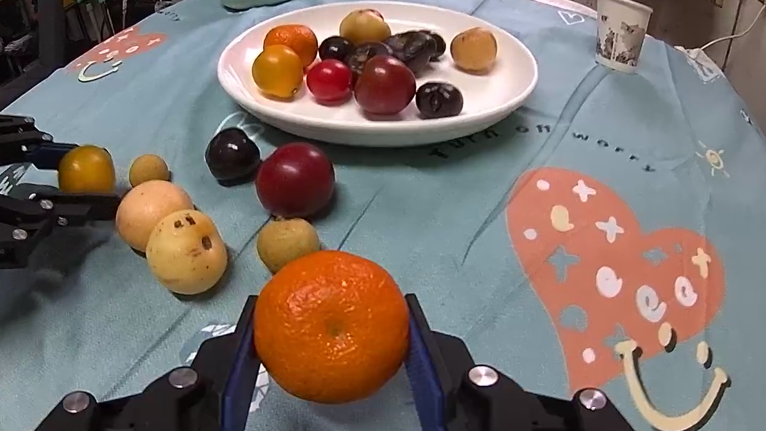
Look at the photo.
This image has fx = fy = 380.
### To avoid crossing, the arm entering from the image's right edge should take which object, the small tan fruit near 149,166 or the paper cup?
The paper cup.

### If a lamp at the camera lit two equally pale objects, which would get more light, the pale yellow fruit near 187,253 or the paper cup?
The pale yellow fruit.

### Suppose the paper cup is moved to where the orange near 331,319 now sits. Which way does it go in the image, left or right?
Left.

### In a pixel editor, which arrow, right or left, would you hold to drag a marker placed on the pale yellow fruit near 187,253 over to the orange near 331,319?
Right.

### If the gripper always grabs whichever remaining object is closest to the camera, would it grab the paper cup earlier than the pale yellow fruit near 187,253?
No.

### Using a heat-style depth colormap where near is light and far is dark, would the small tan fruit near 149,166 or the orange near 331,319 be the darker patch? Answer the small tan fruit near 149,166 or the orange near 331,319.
The small tan fruit.

